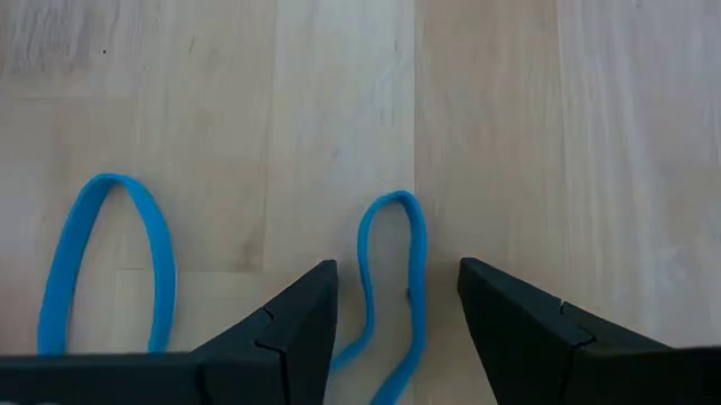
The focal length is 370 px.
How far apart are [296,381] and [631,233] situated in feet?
0.334

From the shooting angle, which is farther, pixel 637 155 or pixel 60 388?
pixel 637 155

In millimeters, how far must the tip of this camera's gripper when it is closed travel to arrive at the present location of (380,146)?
37

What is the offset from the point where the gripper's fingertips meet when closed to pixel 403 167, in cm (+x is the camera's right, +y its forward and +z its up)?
(0.2, 0.0, 3.1)

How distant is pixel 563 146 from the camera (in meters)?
0.109

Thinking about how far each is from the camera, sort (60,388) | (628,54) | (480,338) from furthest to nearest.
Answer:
(628,54) → (480,338) → (60,388)

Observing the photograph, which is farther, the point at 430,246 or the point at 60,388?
the point at 430,246

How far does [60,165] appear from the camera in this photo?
0.113 meters

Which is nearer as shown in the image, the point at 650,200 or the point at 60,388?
the point at 60,388

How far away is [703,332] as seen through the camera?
10.2 centimetres

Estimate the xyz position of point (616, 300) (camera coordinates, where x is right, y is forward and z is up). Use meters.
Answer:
(0.072, 0.103, -0.027)

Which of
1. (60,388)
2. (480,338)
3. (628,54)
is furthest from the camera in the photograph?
(628,54)

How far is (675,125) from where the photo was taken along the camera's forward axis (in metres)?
0.109

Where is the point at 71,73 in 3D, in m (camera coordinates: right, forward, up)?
(-0.095, 0.117, 0.043)

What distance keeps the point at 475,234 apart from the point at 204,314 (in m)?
0.083

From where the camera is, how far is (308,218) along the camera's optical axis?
10.9cm

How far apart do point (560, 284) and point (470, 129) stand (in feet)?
0.171

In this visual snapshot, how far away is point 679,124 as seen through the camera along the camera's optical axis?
4.30 inches

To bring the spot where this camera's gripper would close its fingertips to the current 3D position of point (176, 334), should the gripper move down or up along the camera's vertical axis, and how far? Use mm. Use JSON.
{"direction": "down", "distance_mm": 18}

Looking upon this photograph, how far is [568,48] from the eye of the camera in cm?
11.3

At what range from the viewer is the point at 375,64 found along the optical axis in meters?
0.114

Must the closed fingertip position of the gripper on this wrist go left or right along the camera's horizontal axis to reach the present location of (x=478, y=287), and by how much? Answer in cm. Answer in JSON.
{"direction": "right", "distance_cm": 1.9}

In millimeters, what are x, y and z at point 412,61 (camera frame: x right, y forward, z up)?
(15, 114, 45)

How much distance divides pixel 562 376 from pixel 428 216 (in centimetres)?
5.6

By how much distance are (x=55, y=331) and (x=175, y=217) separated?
4.7 centimetres

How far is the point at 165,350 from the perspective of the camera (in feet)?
0.345

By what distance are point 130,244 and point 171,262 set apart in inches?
0.57
